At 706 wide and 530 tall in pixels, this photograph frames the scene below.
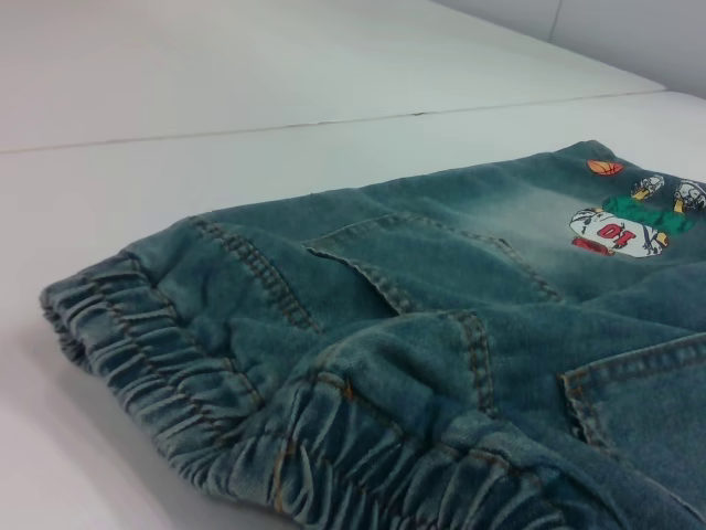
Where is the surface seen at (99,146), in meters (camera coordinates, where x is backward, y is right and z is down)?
(-0.449, -0.163, -0.081)

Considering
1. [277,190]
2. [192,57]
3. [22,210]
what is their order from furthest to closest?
1. [192,57]
2. [277,190]
3. [22,210]

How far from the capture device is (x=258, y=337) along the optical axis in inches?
11.20

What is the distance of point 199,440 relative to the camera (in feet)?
0.774

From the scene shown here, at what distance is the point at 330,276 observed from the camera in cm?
32.5

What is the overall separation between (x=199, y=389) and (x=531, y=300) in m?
0.188

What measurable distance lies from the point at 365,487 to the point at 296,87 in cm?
49.0

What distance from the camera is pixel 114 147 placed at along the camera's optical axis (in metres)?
0.451

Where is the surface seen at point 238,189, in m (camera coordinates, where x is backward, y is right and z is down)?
(-0.430, -0.068, -0.051)

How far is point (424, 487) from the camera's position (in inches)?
8.60

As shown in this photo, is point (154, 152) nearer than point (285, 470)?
No

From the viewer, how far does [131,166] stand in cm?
43.2

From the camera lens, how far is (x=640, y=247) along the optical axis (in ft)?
1.470

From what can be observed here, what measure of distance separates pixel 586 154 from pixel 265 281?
386 millimetres

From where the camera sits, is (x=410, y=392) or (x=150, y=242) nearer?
(x=410, y=392)

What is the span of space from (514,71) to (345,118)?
0.362 m

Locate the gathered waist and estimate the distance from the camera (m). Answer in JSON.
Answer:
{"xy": [221, 398], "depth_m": 0.251}

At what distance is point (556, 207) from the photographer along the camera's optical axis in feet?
1.602
